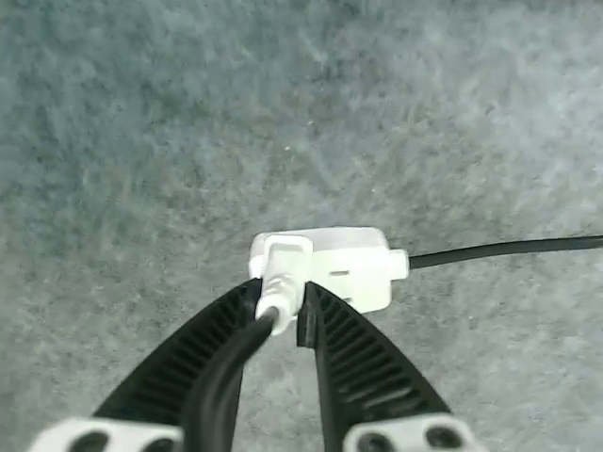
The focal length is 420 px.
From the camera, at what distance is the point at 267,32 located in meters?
0.133

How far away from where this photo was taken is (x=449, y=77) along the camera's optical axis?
138 mm

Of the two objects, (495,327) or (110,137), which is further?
(495,327)

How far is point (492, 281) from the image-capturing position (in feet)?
0.564

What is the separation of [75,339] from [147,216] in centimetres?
7.4

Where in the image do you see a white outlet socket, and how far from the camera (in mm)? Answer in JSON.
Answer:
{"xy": [350, 266], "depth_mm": 146}

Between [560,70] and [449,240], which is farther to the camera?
[449,240]

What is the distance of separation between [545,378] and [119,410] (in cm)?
18.6

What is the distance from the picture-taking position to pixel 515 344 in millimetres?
186

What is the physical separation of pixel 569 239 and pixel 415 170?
0.221ft

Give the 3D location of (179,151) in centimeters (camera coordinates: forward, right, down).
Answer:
(15.0, -4.6, -2.6)

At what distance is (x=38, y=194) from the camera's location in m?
0.158

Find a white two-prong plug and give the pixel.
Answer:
[285, 257]

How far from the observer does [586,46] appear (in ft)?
0.441

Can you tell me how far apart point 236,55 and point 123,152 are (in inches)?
2.08

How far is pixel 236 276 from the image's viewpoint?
173 mm

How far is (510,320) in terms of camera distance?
18.0 centimetres

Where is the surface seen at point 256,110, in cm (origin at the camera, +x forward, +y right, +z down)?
(14.3, -1.8, -3.9)

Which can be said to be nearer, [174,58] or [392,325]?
[174,58]
